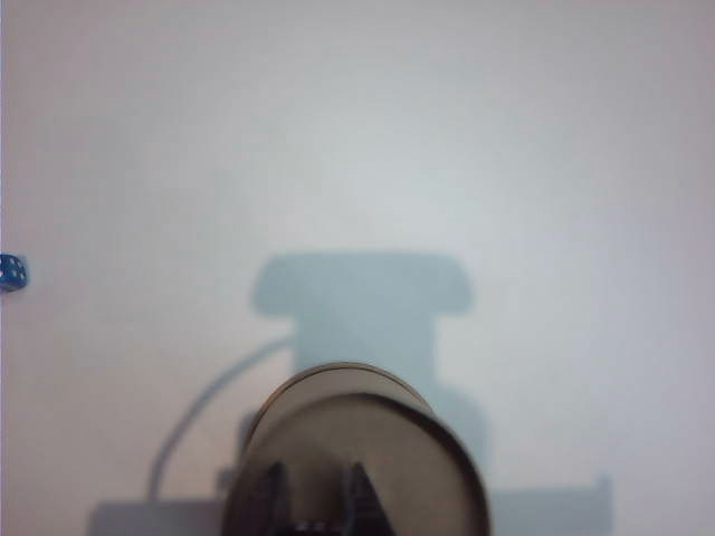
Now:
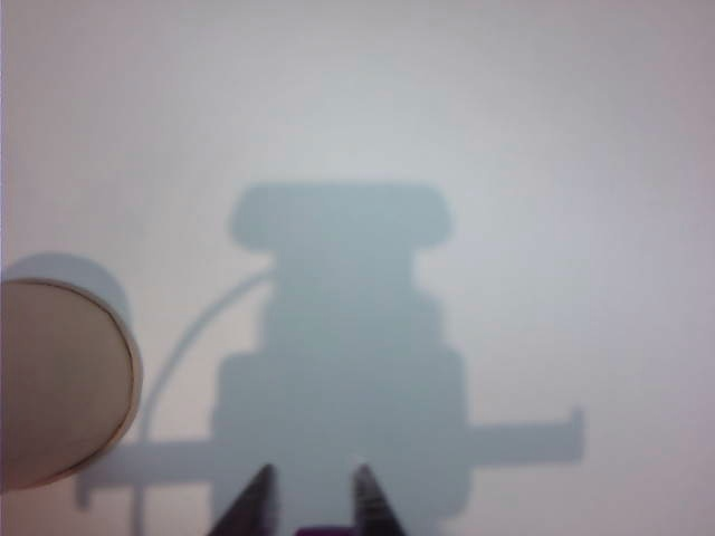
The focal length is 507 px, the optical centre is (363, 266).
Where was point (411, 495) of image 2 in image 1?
out of view
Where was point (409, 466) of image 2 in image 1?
out of view
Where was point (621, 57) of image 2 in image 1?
out of view
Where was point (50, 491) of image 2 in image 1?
out of view
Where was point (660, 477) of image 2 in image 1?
out of view
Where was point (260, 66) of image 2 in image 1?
[591, 203]
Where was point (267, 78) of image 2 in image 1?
[595, 216]
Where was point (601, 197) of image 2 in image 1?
out of view
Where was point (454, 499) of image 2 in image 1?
out of view
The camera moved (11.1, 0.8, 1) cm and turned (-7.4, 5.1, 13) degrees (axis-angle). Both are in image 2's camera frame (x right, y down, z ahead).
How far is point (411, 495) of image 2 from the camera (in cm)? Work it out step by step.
Match in image 1: out of view, so can't triangulate
Depth ≈ 19.9 cm
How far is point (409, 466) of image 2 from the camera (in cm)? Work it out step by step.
Match in image 1: out of view, so can't triangulate
Depth ≈ 20.1 cm
